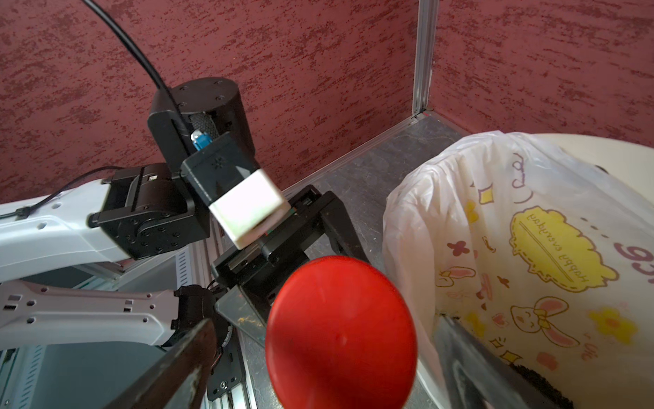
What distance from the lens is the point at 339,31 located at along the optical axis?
1.743ft

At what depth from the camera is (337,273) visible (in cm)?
10.4

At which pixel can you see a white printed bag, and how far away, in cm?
(500, 249), 27.9 cm

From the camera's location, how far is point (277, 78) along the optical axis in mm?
530

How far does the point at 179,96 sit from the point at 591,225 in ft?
1.245

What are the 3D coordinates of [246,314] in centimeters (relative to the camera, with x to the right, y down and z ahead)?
(-5.3, 6.7, 15.4)

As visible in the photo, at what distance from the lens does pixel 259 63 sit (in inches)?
19.46

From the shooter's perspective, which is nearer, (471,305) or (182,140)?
(182,140)

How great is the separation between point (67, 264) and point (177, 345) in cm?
22.6

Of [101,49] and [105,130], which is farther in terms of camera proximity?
[105,130]

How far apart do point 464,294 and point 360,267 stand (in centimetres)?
29.0

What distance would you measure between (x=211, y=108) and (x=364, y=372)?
0.174m

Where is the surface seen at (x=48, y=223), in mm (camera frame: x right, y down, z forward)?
(-220, 14, 181)

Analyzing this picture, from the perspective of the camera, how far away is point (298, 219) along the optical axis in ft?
0.588

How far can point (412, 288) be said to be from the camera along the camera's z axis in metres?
0.187

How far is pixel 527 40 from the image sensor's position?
0.446 meters

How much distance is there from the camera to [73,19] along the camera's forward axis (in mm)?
341

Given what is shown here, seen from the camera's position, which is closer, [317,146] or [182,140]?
[182,140]
